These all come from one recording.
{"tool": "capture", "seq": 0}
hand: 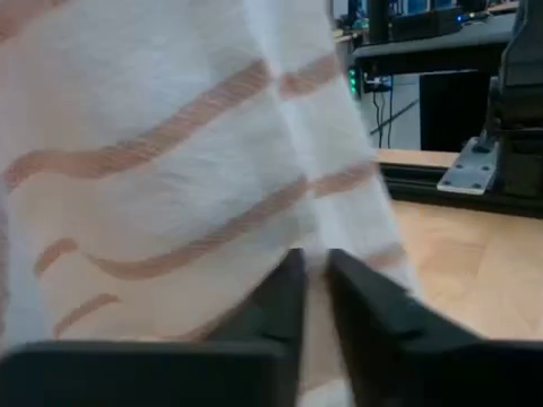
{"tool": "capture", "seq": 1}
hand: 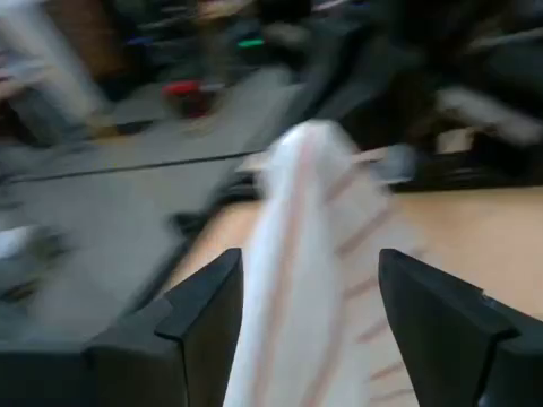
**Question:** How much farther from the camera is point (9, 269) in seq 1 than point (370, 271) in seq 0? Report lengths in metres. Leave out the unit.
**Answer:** 2.496

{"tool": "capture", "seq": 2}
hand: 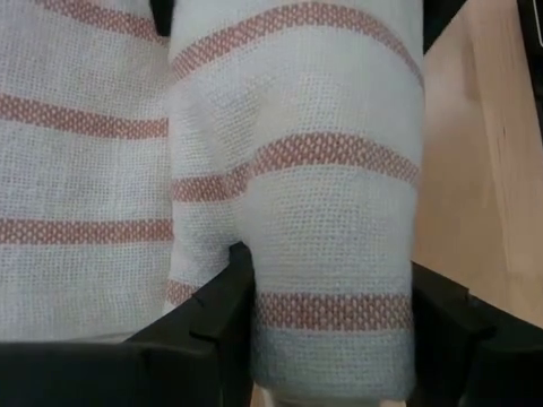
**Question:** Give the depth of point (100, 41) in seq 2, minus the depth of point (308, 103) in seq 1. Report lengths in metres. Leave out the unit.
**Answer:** -0.054

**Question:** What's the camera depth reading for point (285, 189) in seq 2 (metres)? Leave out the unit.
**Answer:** 0.077

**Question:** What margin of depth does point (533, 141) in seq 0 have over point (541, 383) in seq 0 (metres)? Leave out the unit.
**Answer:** 0.314

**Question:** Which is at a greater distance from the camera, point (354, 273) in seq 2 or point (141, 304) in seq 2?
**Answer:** point (141, 304) in seq 2

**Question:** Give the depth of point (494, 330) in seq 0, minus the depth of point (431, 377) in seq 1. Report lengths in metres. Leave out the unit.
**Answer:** 0.171

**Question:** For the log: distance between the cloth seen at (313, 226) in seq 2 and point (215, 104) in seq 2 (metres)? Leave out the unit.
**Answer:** 0.044

